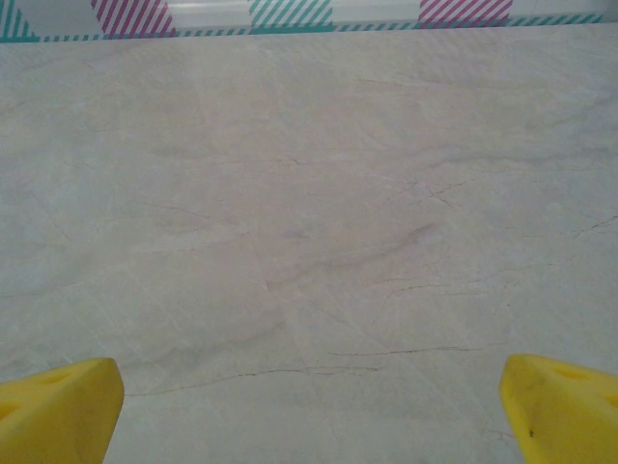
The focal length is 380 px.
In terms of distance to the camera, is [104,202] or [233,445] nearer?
[233,445]

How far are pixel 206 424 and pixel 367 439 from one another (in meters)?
0.063

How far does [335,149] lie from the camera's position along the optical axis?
0.252 m

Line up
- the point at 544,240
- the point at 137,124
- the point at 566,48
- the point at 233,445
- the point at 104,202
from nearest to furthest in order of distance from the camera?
the point at 233,445 → the point at 544,240 → the point at 104,202 → the point at 137,124 → the point at 566,48

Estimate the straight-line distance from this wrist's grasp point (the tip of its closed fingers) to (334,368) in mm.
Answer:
72

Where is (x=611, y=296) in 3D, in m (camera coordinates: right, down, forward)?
(0.140, 0.029, 0.171)

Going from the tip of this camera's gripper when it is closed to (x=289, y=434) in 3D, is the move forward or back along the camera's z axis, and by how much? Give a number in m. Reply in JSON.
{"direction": "forward", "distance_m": 0.052}

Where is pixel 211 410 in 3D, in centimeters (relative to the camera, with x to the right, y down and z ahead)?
(-3.8, 7.2, 15.3)

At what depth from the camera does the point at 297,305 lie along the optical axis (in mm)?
180

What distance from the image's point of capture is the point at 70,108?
31.3cm

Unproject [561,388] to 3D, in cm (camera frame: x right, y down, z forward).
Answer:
(4.9, 3.0, 7.2)

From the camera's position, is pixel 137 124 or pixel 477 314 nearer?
pixel 477 314

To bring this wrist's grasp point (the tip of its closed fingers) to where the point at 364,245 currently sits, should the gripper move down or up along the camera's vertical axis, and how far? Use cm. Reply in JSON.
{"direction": "up", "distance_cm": 2.9}

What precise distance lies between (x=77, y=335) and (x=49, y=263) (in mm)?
55

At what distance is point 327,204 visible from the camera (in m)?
0.221

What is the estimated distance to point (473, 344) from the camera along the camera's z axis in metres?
0.162

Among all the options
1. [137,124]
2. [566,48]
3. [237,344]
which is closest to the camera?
[237,344]

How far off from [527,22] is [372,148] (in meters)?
0.271

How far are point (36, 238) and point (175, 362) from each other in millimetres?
127

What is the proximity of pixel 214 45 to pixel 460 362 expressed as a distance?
349mm

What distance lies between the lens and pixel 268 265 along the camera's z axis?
0.645 feet

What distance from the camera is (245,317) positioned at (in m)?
0.179

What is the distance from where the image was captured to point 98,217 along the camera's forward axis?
229 mm

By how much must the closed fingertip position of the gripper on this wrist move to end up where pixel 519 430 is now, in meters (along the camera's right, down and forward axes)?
(0.048, 0.010, -0.006)

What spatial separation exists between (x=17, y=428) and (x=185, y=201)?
17.8 centimetres

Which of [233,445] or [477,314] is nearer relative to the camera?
[233,445]

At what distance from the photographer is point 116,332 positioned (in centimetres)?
17.9
